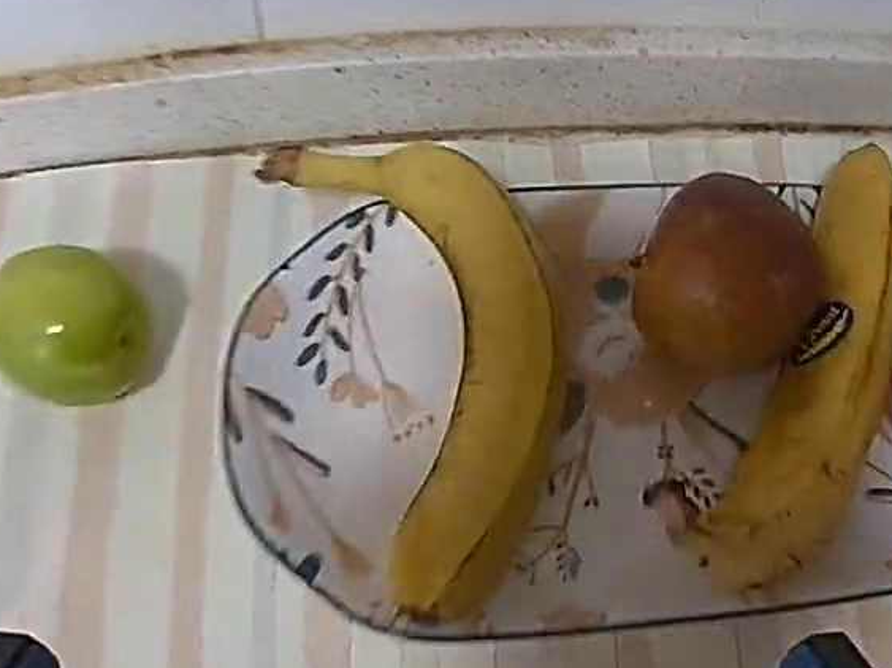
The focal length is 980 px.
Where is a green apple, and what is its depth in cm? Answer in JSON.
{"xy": [59, 326], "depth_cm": 30.0}
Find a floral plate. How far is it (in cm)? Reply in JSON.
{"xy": [341, 375], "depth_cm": 32.8}
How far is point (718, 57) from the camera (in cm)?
35.7
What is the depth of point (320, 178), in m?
0.319
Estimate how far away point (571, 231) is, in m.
0.342
